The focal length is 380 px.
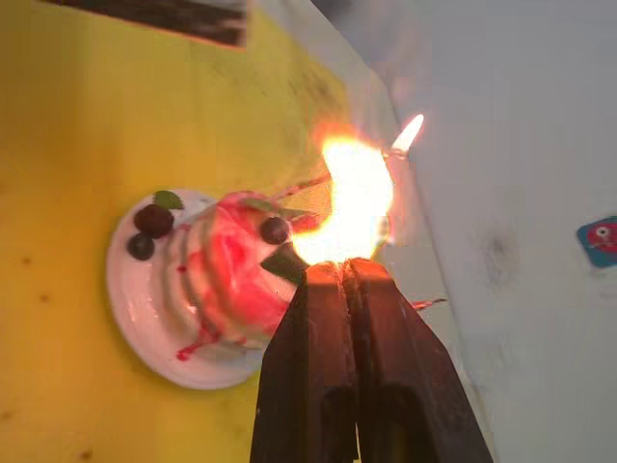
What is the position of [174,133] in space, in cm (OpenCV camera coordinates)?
(-9.4, -7.1, 26.8)

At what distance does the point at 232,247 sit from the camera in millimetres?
181

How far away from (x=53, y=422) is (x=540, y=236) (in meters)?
0.636

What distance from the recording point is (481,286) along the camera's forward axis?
2.004 feet

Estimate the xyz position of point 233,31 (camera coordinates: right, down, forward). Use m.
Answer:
(-0.021, -0.057, 0.106)

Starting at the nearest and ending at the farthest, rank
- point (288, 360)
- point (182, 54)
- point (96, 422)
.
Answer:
point (288, 360), point (96, 422), point (182, 54)

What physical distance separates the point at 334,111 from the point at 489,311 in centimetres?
39.4

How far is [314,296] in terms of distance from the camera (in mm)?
76

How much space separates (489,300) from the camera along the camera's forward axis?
598 mm

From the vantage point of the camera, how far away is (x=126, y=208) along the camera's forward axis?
218mm

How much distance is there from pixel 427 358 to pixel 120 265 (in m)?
0.171

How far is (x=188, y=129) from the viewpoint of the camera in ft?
0.919

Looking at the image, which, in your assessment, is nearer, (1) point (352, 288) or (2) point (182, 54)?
(1) point (352, 288)

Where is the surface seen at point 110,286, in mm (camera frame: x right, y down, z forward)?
(-96, 27, 184)

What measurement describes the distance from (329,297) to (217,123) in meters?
0.268

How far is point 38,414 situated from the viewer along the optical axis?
15.3 cm

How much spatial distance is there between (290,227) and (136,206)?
0.301 feet

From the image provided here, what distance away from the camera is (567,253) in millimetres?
553

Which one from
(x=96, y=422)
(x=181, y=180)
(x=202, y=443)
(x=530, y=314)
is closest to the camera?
(x=96, y=422)

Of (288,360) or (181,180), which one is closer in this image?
(288,360)

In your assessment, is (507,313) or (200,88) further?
(507,313)

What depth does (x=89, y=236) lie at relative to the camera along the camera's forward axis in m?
0.195

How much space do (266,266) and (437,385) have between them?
0.128 meters
